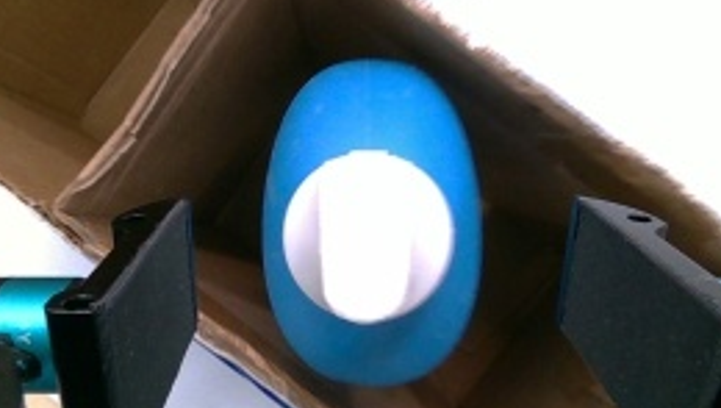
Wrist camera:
**Question:** How far into the scene is the spot at <547, 54>, counting from the camera in cm? Answer in JSON.
**Answer:** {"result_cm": 31.8}

**Question:** Depth-wise, which is further back, the spot at <31, 1> or the spot at <184, 106>? Answer in JSON.
**Answer:** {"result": "spot at <31, 1>"}

**Question:** Is distance camera to the spot at <48, 54> smaller than 10 centimeters? Answer in JSON.
**Answer:** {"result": false}

**Question:** How much distance separates the camera from the spot at <669, 109> in cm? Answer in JSON.
**Answer:** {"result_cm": 31.5}

**Question:** Compute the depth of the spot at <137, 159> in camera coordinates. In cm, please. Answer in JSON.
**Answer:** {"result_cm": 16.1}

**Question:** Report the depth value at the spot at <95, 129>. In cm, please. Answer in JSON.
**Answer:** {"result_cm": 29.8}

